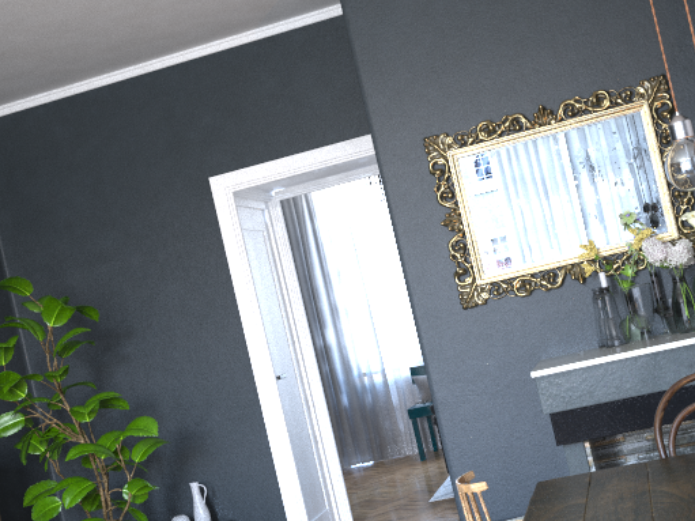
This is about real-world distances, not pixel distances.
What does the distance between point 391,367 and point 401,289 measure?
0.74m

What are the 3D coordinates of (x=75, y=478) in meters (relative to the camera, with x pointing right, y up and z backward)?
(-1.33, -1.07, -5.83)

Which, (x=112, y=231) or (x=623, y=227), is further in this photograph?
(x=112, y=231)

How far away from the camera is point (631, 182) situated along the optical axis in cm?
513

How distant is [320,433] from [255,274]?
116 centimetres

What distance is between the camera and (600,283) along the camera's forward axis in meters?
5.18

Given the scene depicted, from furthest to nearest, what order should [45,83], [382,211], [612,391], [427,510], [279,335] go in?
[382,211]
[427,510]
[279,335]
[45,83]
[612,391]

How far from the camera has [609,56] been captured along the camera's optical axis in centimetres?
517

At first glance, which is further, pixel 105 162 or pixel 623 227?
pixel 105 162

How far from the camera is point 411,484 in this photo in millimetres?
9186

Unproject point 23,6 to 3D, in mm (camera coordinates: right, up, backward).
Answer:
(-1431, 1122, -5356)

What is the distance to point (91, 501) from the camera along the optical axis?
585 cm

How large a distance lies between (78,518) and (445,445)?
2.67 meters

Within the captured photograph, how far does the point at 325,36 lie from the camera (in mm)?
6615

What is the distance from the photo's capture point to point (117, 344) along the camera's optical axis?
6.88m

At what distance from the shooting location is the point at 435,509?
7835mm

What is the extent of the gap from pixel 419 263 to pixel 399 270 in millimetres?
5760

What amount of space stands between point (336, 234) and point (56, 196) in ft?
15.0

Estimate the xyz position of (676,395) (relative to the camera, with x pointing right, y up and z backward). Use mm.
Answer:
(1234, -506, -4538)

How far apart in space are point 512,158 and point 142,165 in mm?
2472

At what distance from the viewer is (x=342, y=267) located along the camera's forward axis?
1132 centimetres

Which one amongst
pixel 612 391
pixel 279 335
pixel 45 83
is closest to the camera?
pixel 612 391
